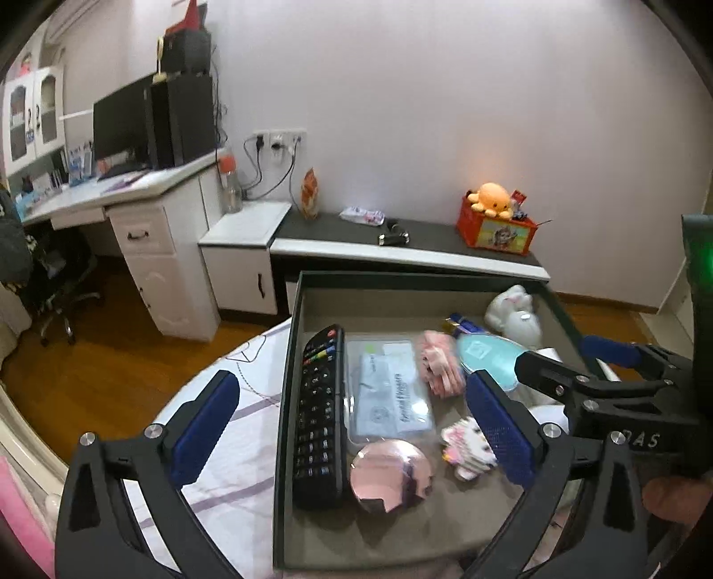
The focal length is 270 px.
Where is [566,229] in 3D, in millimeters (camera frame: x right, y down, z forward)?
(1240, -365, 1180)

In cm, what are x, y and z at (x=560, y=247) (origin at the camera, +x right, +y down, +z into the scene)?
(124.8, -26.8, 125.4)

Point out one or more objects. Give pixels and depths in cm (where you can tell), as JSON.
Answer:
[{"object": "white desk", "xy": [133, 187], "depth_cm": 64.5}, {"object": "black remote", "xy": [318, 419], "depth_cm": 16.9}, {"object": "clear case", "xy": [392, 392]}, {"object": "dark monitor", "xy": [120, 120]}, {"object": "wood floor", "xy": [111, 356]}, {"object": "round mirror", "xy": [392, 475]}]

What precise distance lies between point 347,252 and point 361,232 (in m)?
0.163

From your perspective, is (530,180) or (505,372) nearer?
(505,372)

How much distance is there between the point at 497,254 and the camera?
41.70 inches

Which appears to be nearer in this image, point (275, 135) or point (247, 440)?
point (247, 440)

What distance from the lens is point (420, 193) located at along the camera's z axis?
3.824 feet

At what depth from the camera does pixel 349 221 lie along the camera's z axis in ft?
3.843

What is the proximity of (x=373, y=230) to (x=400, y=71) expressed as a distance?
70.4cm

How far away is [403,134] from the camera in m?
1.006

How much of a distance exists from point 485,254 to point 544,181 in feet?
1.876

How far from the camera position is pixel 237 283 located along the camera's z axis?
106.5 centimetres

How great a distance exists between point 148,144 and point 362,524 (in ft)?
3.933

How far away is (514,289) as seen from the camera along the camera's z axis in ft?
0.835

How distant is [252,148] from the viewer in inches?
41.39

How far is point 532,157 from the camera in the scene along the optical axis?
97.8cm

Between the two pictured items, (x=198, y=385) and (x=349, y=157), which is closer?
(x=198, y=385)
